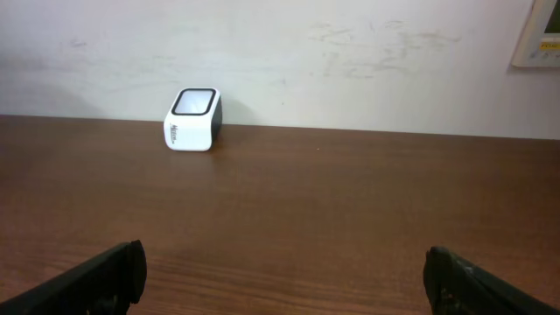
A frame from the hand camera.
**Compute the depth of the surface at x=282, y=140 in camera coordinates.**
57.9 cm.

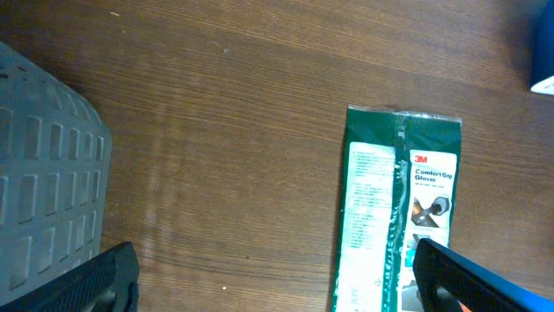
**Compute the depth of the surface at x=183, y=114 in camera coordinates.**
31.5 cm.

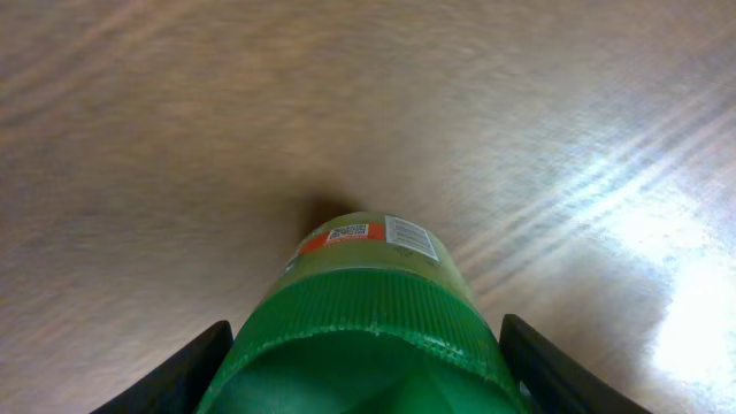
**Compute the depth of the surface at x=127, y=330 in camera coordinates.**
15.2 cm.

